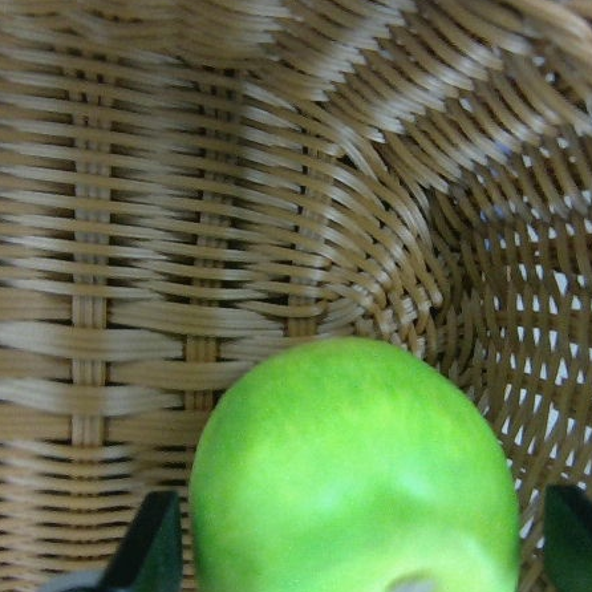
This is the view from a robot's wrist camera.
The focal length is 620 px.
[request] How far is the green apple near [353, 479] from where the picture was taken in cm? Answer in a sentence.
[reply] Along the camera's viewing axis, the green apple near [353, 479] is 12.9 cm out.
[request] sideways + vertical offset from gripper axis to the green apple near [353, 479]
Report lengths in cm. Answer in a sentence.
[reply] To point right at the green apple near [353, 479], I need to shift 0.3 cm to the left and 2.0 cm up.
